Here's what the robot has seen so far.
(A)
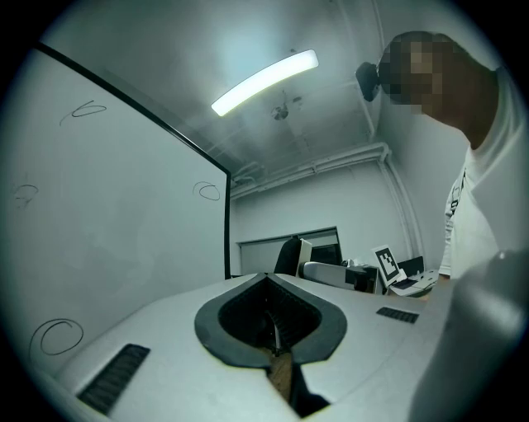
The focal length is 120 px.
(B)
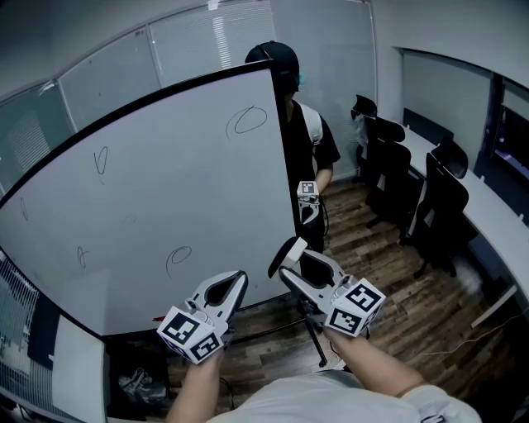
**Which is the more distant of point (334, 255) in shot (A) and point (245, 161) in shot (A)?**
Between point (334, 255) in shot (A) and point (245, 161) in shot (A), the greater distance from the camera belongs to point (245, 161) in shot (A).

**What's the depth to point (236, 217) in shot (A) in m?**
The camera depth at point (236, 217) in shot (A) is 3.23 m.

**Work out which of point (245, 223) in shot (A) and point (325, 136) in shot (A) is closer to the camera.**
Point (245, 223) in shot (A) and point (325, 136) in shot (A) differ in depth, and the closer of them is point (325, 136) in shot (A).

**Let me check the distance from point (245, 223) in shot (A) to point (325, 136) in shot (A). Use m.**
Point (245, 223) in shot (A) and point (325, 136) in shot (A) sit about 2.55 m from each other.

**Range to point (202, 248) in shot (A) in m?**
The camera sees point (202, 248) in shot (A) at a depth of 0.29 m.

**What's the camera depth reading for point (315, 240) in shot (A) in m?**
Point (315, 240) in shot (A) is at a depth of 2.25 m.

